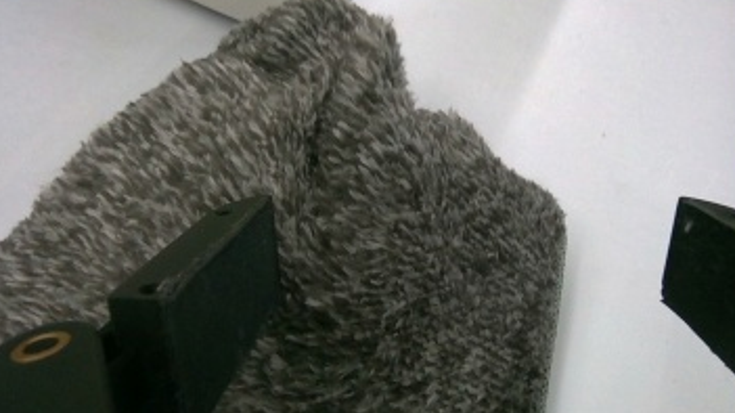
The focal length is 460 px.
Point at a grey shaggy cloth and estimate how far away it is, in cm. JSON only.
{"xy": [403, 351], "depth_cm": 10.3}
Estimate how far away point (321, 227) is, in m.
0.102
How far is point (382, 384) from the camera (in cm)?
10.1
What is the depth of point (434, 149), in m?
0.108
